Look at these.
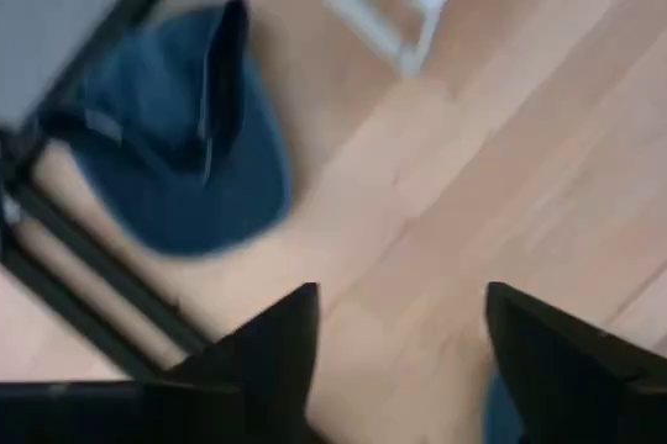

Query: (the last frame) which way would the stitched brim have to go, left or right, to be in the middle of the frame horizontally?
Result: right
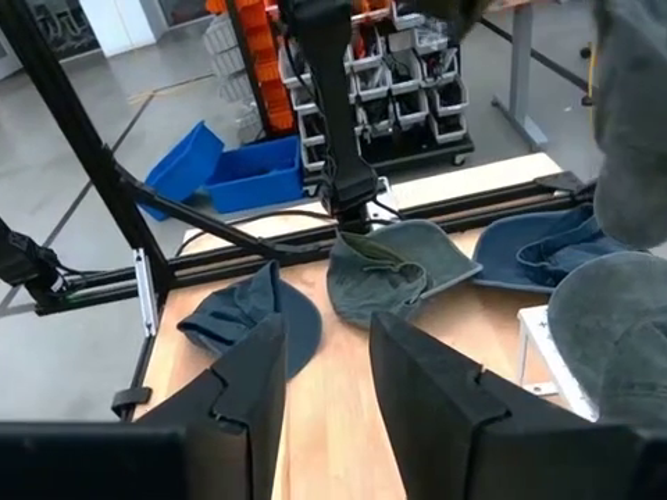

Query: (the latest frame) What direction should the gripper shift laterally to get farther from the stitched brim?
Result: left
